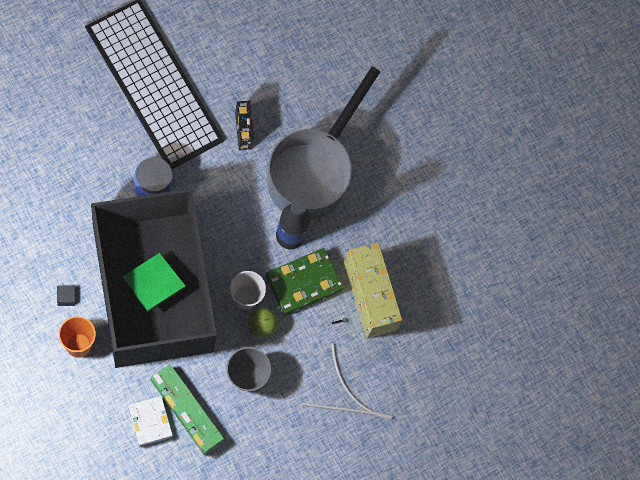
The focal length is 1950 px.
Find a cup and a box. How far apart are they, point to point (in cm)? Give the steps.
Cup: pixel (248, 369), depth ~ 394.9 cm
Box: pixel (372, 290), depth ~ 391.2 cm
Difference across the image ~ 29.7 cm
Depth difference = 394.9 - 391.2 = 3.7 cm
Distance = sqrt(difference across the image**2 + depth difference**2) = sqrt(29.7**2 + 3.7**2) = 29.9 cm
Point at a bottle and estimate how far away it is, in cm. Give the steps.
Position in the image: (293, 224)
Edge pixels: (280, 219), (307, 228)
Size in the image = sqrt((307 - 280)**2 + (228 - 219)**2) = 28 px
True size ~ 5.6 cm
Distance = focal length * true size / size in the image = 1950 * 5.6 / 28 = 390.0 cm
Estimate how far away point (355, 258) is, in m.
3.926
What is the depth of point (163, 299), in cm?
390.3
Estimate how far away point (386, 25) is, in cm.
416.7
